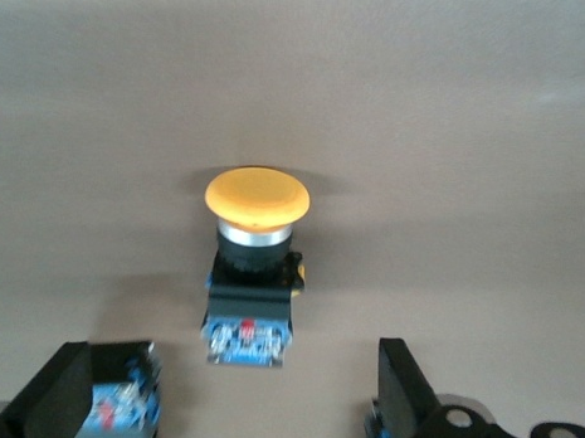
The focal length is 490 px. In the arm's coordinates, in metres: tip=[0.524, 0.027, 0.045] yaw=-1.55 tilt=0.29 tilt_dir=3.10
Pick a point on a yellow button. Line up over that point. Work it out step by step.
Yellow button: at (259, 199)
Where the gripper would land: (242, 301)
Gap right in the image ≈ 0.008 m
Gap up in the image ≈ 0.041 m
Image right, in the arm's axes = (cos(yaw), sin(yaw)) = (cos(-1.55), sin(-1.55)) = (0.021, -1.000)
Image up, in the arm's axes = (-sin(yaw), cos(yaw)) = (1.000, 0.021)
Move = gap right × image right + gap up × image up = 0.008 × (0.021, -1.000) + 0.041 × (1.000, 0.021) = (0.041, -0.007) m
Target = tip + move = (0.524, 0.027) + (0.041, -0.007) = (0.565, 0.020) m
Distance to move = √(0.041² + (-0.007)²) = 0.042 m
Lined up before moving (within 0.02 m)? 0.042 ≥ 0.02, so no
